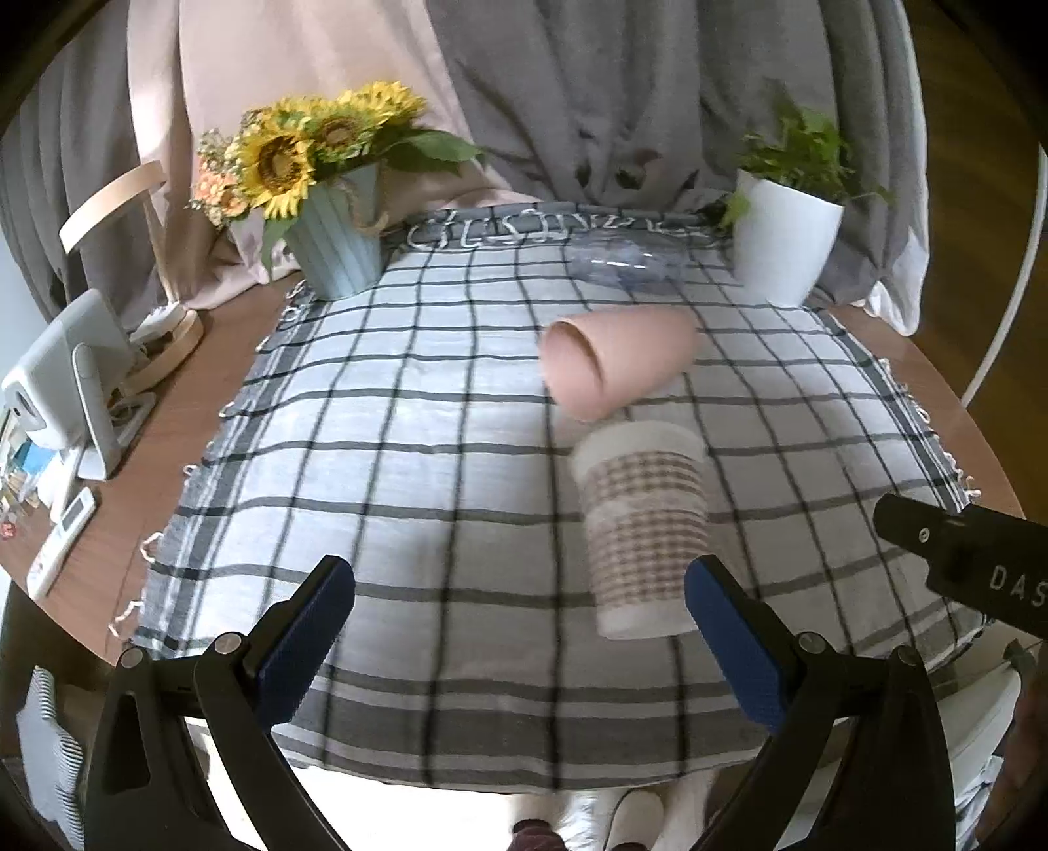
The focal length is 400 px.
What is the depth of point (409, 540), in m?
0.228
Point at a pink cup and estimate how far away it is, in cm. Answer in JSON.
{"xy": [616, 370], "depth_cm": 23.9}
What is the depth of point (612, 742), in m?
0.147
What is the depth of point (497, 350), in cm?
34.6
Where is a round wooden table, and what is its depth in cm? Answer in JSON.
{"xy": [197, 406], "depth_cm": 33.9}
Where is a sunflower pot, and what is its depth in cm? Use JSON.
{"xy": [338, 243], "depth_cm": 38.8}
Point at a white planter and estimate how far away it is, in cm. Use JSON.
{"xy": [783, 243], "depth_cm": 34.2}
